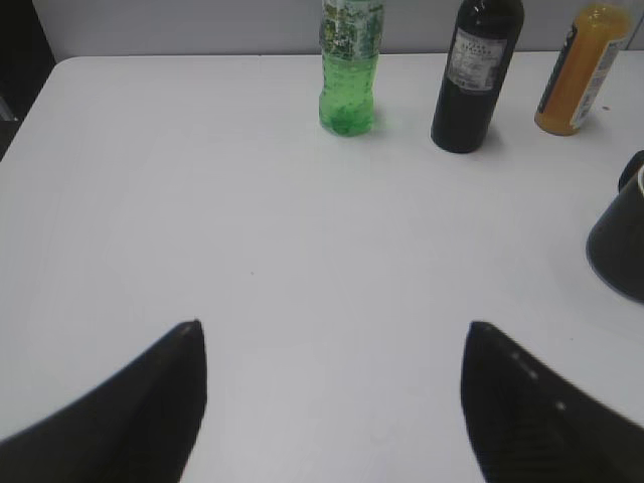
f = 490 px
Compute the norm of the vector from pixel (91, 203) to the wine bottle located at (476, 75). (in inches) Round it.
My estimate is 14 in.
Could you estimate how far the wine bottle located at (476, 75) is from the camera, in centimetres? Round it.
45 cm, roughly.
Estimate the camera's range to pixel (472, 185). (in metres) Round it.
Somewhere near 0.47 m.
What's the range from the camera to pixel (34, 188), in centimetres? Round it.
Looks like 45 cm.
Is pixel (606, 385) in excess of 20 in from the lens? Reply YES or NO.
NO
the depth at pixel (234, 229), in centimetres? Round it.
Its depth is about 42 cm.
